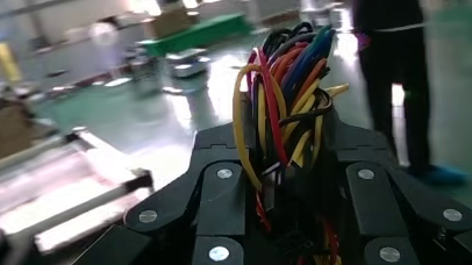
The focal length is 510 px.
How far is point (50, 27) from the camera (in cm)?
642.5
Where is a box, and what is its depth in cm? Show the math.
Location: (172, 21)
Edge pixels: (146, 31), (187, 16)
Span in the image = √((187 - 146)² + (31 - 16)²) = 44 px
Real span ≈ 52.9 cm
Distance from the camera = focal length · real span / span in the image = 510 · 52.9 / 44 = 613.2 cm
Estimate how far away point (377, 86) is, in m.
2.337
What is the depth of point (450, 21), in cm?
561.1
